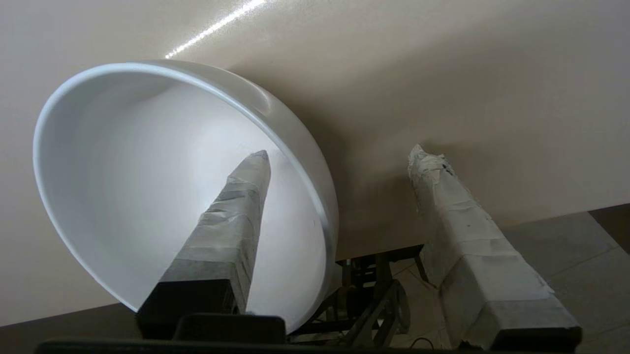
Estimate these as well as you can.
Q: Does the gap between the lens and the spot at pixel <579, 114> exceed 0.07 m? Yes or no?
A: Yes
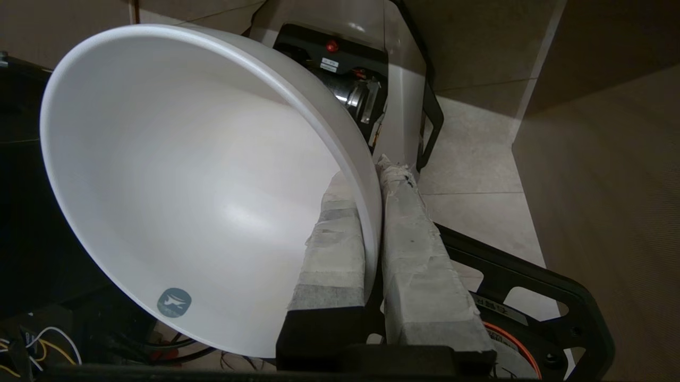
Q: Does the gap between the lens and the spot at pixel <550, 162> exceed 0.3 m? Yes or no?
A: Yes
